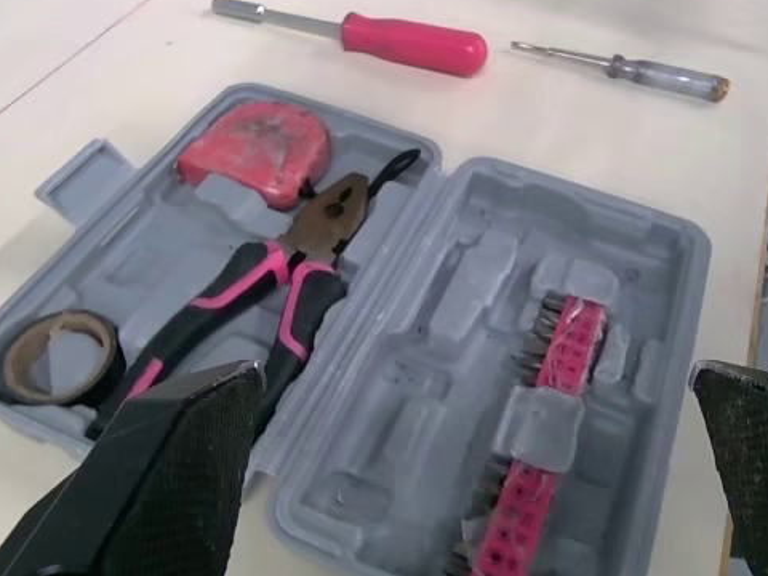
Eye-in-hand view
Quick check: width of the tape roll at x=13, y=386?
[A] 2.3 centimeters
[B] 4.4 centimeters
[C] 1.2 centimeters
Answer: [B]
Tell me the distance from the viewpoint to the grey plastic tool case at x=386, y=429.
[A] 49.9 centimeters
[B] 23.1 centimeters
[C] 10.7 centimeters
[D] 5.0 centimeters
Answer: [B]
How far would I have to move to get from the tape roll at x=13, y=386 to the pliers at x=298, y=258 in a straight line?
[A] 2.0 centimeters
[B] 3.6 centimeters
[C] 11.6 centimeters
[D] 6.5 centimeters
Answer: [C]
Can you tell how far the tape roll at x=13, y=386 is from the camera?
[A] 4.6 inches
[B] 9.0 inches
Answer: [B]
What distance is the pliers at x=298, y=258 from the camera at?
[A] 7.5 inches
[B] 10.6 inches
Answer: [B]
